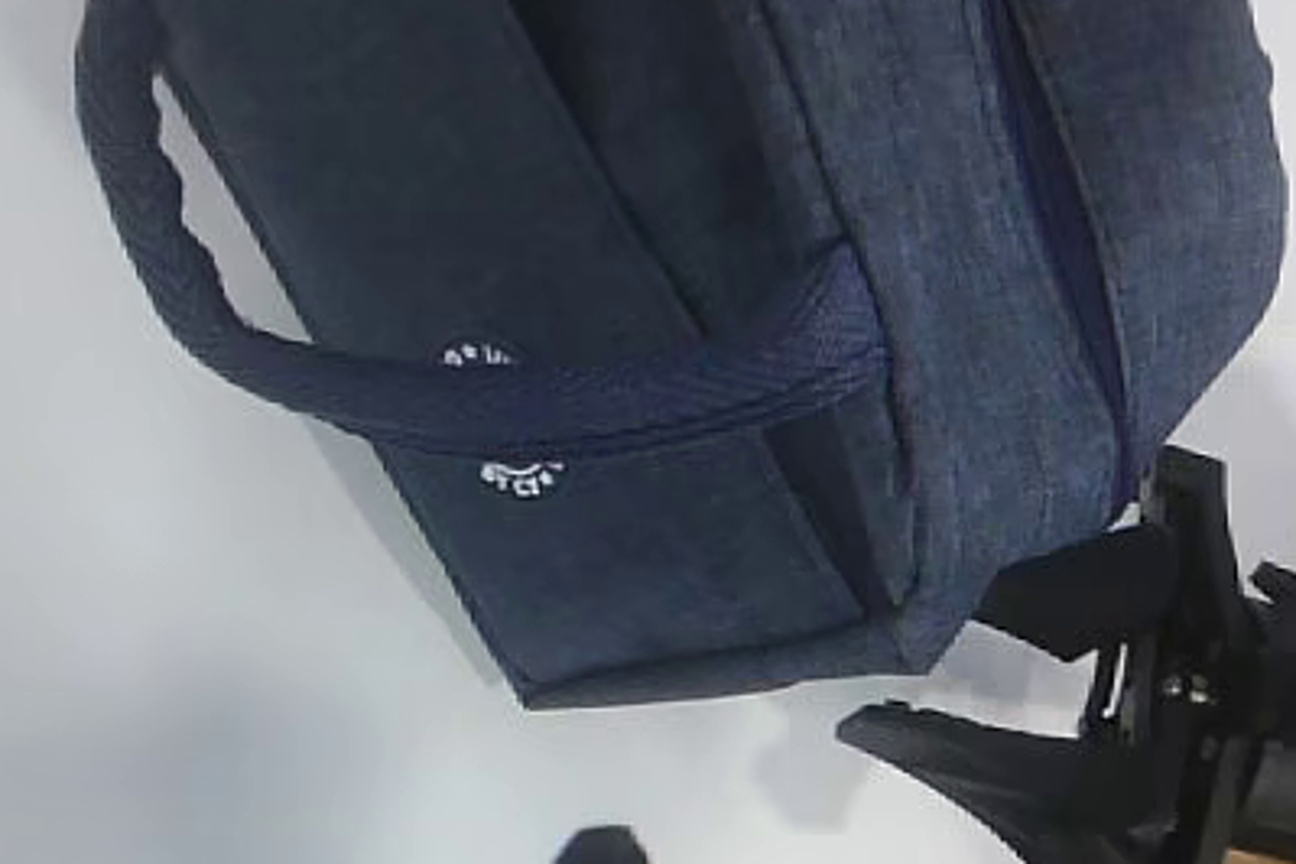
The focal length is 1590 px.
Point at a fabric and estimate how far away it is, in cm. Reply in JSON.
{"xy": [761, 186], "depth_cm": 23.8}
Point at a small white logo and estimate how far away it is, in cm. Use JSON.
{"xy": [524, 485], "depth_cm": 31.7}
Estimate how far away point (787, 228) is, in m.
0.236
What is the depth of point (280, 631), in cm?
35.1
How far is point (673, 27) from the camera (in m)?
0.238
